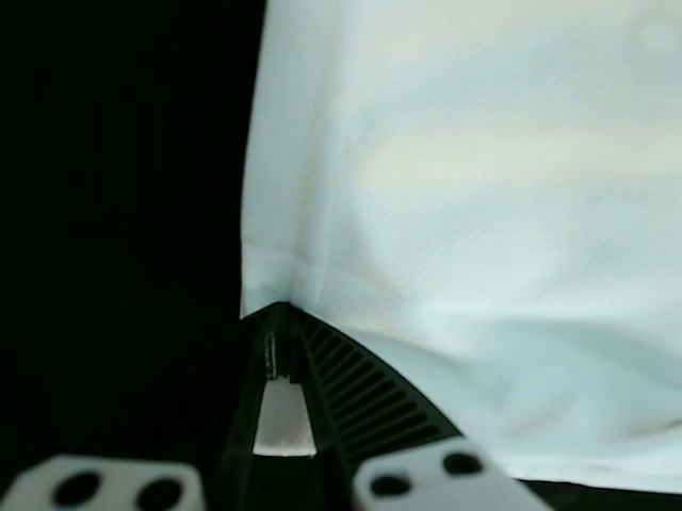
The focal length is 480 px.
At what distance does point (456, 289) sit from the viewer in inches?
6.23

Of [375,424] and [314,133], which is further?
[314,133]

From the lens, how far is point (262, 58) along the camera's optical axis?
12.4 cm

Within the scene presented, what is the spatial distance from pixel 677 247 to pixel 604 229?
0.03 metres

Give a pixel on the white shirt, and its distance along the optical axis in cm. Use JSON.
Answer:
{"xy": [458, 213], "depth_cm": 14.8}

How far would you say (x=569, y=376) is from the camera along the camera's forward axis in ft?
0.58

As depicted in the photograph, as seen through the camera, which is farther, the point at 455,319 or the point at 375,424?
the point at 455,319

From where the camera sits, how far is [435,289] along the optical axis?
6.18 inches

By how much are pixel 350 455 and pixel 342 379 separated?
2.3cm

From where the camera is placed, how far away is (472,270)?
0.513 ft

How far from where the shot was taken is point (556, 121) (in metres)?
0.14

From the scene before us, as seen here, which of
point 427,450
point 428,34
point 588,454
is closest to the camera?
point 427,450

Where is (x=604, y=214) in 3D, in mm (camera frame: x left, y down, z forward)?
(-84, -12, 154)

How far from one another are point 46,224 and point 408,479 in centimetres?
11.5

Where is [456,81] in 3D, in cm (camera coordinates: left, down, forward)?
(-3.3, -4.9, 13.7)

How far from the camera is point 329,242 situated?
149 millimetres

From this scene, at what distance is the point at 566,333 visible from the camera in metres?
0.17

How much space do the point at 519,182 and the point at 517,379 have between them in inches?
2.87
